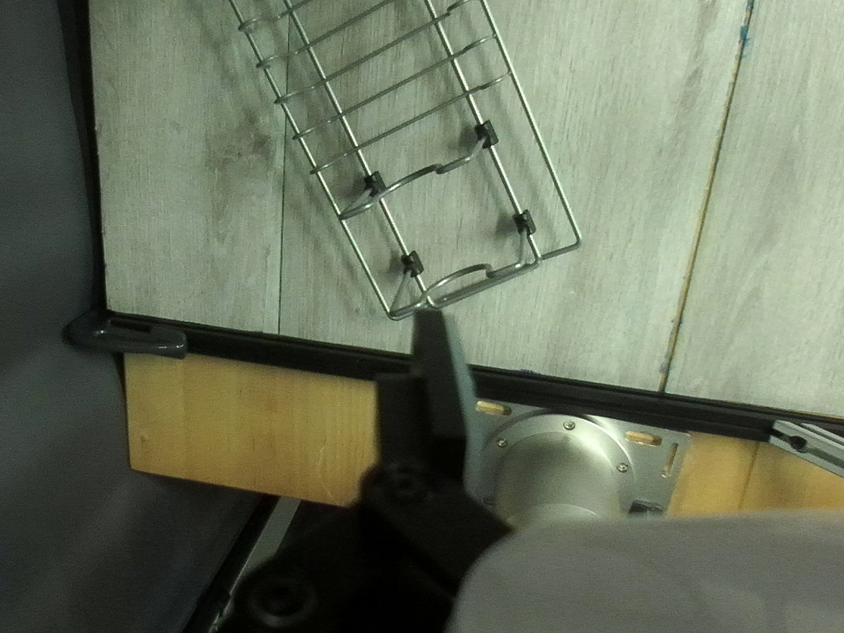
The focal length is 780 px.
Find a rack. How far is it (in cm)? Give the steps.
Pixel: (387, 11)
Edge pixels: (299, 144), (508, 57)
Size in the image = √((508 − 299)² + (144 − 57)²) = 226 px
True size ≈ 16.5 cm
Distance = focal length × true size ÷ size in the image = 780 × 16.5 ÷ 226 = 56.9 cm
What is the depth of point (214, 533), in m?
0.90
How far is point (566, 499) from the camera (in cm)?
49.5
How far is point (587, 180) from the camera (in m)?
0.56
